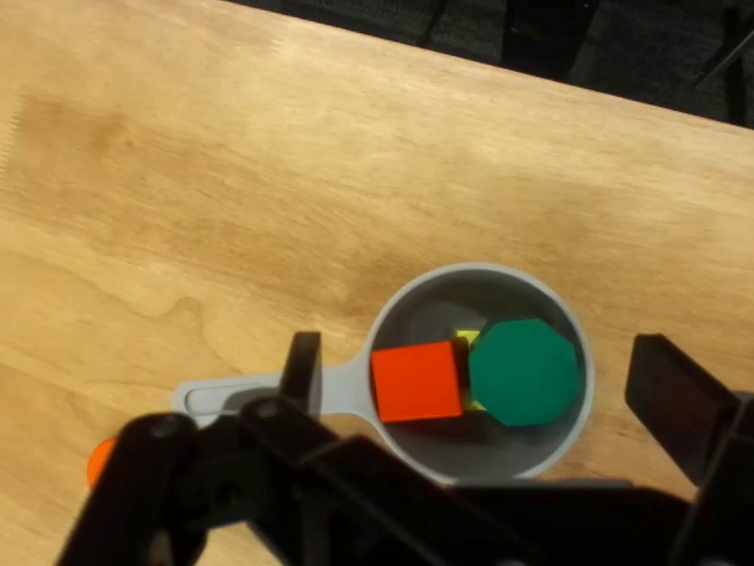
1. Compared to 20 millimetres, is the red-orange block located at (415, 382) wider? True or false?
true
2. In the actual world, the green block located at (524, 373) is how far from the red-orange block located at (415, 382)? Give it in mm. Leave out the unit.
40
